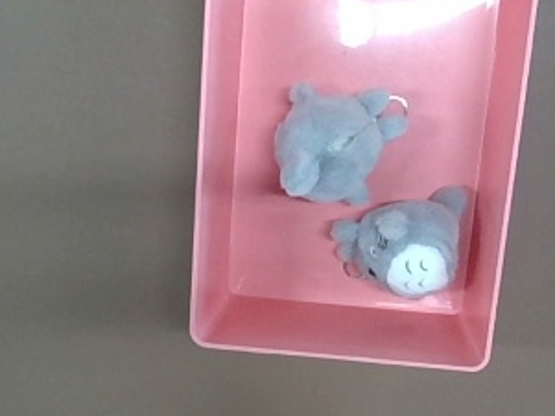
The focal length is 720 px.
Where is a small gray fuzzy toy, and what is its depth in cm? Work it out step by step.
Position in the image: (402, 245)
Opposite edges: (396, 204), (423, 295)
Size in pixels = √((423 - 396)² + (295 - 204)²) = 95 px
Physical size ≈ 8.0 cm
Depth = focal length × physical size / size in pixels = 720 × 8.0 / 95 = 60.6 cm
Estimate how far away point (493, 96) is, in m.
0.609
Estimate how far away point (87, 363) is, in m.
0.680
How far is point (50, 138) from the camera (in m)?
0.639
